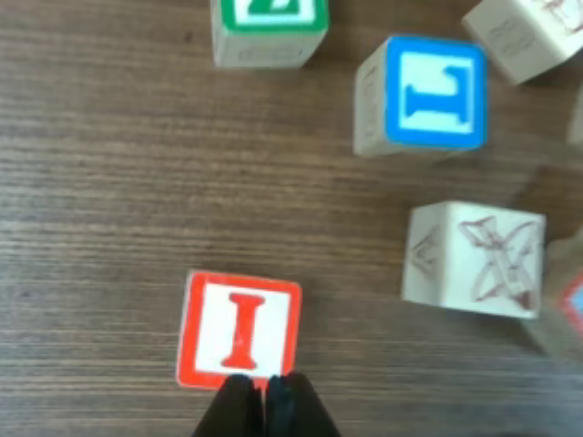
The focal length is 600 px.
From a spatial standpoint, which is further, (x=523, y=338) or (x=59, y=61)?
(x=523, y=338)

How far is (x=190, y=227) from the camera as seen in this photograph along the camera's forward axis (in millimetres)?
189

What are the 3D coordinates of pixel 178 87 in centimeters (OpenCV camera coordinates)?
(-3.7, -4.3, 19.1)

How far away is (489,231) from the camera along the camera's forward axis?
17.4cm

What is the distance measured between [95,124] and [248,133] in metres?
0.049

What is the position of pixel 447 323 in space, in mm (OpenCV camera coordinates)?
(52, 35, 203)

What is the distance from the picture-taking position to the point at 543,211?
21.1cm

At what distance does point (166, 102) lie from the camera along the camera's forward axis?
190 mm

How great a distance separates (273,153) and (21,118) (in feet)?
0.262

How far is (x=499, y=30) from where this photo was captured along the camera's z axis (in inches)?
7.75

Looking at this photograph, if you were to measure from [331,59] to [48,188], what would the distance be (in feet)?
0.330

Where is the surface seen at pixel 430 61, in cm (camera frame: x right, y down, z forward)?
(4.0, -4.6, 17.4)

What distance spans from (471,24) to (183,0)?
0.099 m

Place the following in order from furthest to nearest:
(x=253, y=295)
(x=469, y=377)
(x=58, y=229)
(x=469, y=377)
(x=58, y=229)
(x=253, y=295)

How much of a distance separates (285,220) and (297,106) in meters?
0.038

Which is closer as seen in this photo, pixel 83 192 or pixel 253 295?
pixel 253 295

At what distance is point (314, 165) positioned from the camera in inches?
7.78

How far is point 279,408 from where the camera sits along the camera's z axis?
0.261 ft

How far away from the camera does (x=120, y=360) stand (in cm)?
18.3

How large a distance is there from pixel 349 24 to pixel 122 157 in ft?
0.290

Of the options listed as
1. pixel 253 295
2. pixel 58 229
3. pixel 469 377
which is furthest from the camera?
pixel 469 377

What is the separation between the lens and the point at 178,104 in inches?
7.52

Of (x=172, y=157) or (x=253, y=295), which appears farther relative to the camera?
(x=172, y=157)
